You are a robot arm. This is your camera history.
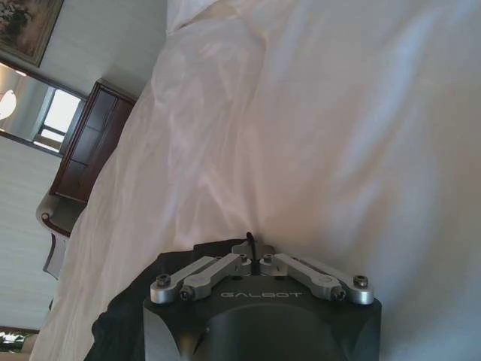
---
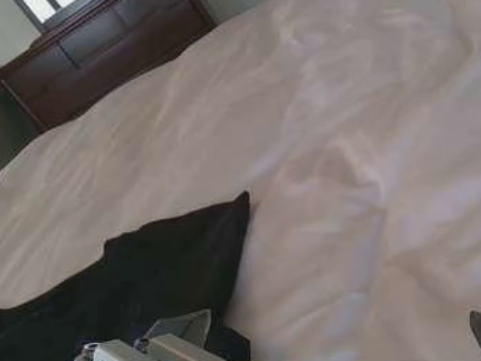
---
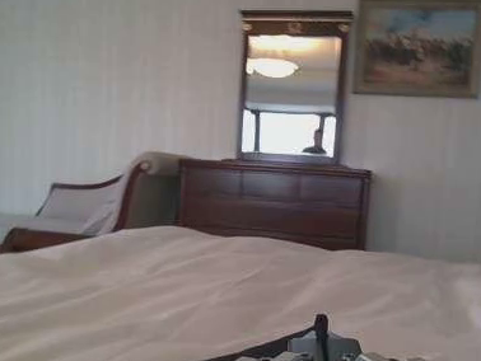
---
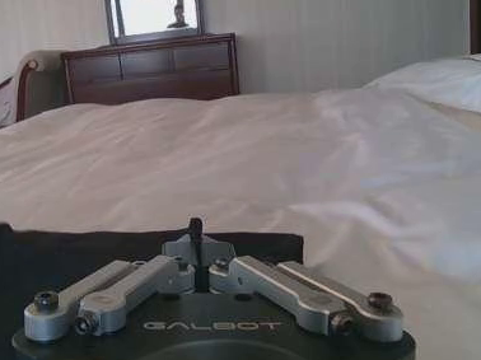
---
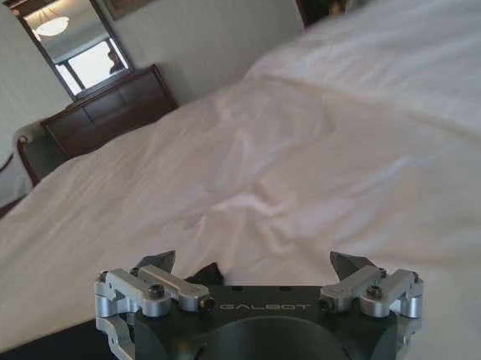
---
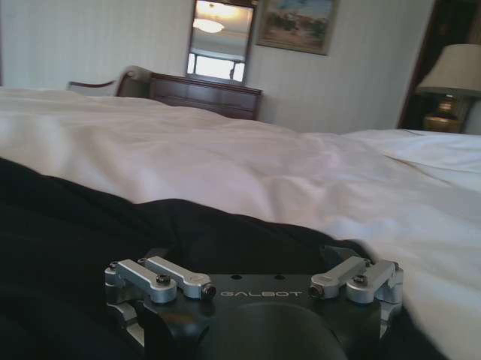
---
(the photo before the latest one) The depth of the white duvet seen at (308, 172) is 47 cm.
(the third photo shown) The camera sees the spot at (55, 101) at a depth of 394 cm.
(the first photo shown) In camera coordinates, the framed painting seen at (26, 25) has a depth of 264 cm.
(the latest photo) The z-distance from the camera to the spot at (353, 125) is 339 cm.
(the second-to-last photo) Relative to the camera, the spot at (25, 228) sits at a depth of 89 cm.
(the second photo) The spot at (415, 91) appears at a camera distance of 51 cm.
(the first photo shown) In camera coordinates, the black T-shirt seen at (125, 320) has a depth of 35 cm.
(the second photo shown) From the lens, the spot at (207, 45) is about 144 cm away.
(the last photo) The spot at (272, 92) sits 341 cm from the camera.
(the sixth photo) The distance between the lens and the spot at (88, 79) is 358 cm.
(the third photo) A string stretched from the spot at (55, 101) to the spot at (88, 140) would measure 39 cm.
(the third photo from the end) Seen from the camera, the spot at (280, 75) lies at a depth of 363 cm.
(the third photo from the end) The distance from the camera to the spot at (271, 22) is 353 cm.
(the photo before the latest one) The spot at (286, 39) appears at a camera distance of 347 cm.
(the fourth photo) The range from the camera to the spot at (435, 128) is 82 cm.
